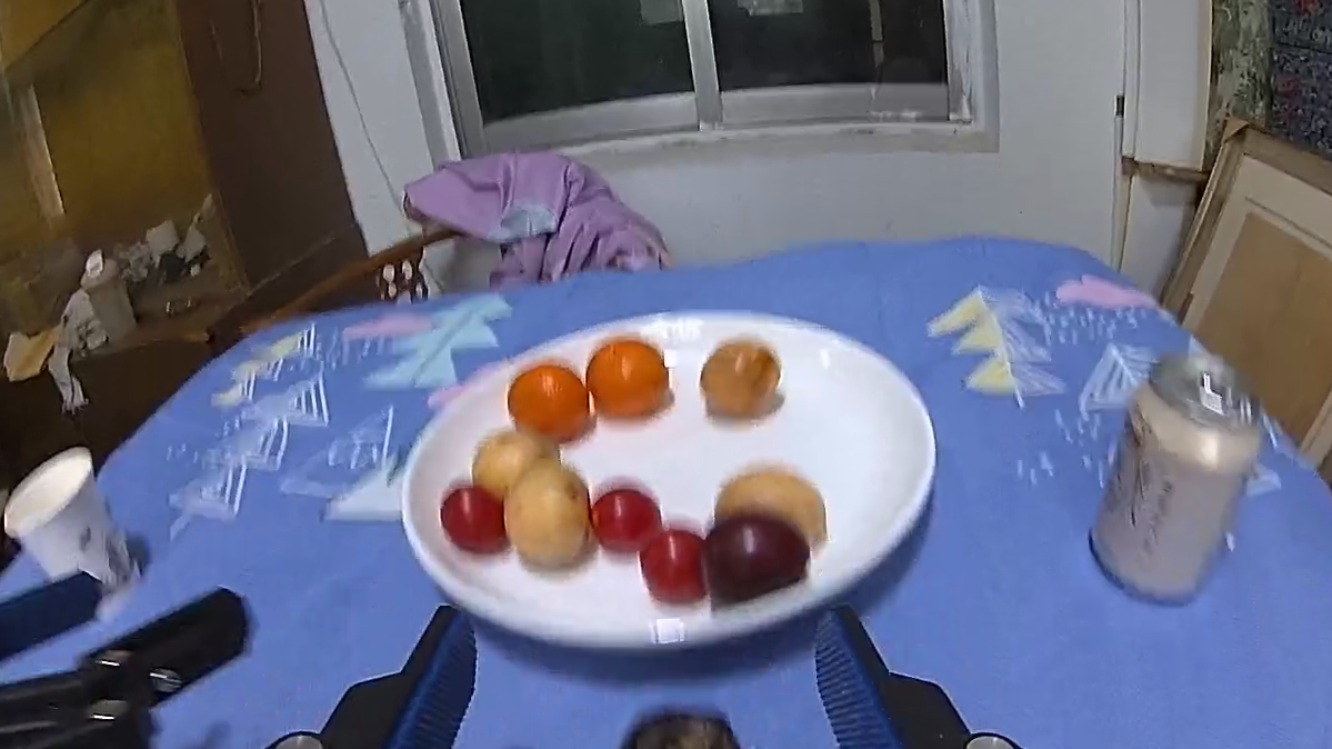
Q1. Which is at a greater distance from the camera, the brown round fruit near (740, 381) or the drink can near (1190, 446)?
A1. the brown round fruit

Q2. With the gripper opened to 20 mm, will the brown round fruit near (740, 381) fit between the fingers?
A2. no

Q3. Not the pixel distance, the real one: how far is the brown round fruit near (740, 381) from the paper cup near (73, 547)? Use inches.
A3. 15.5 in

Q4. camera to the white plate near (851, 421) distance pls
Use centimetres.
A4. 35.0 cm

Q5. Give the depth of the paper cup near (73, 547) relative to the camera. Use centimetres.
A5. 28.5 cm

